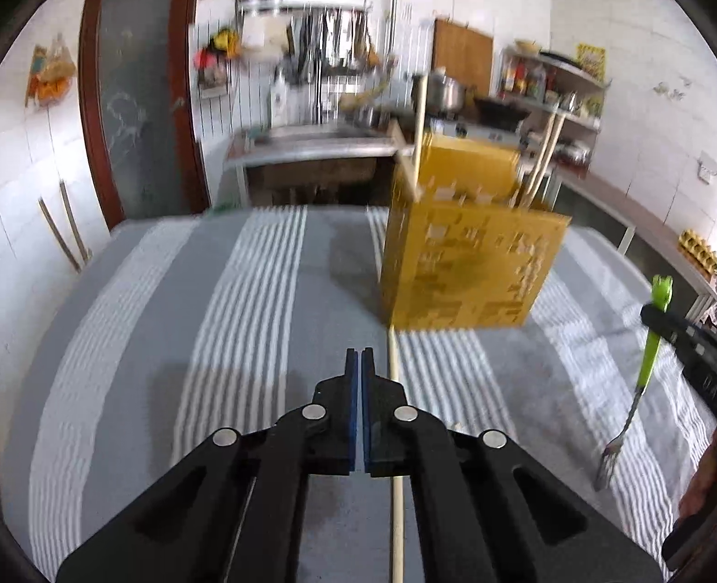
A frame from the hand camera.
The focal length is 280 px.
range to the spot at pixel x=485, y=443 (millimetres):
61
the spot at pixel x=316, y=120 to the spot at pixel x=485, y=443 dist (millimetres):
1344
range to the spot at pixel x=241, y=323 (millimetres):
252
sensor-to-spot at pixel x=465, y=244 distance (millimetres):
204
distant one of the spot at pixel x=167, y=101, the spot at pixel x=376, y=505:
spot at pixel x=167, y=101
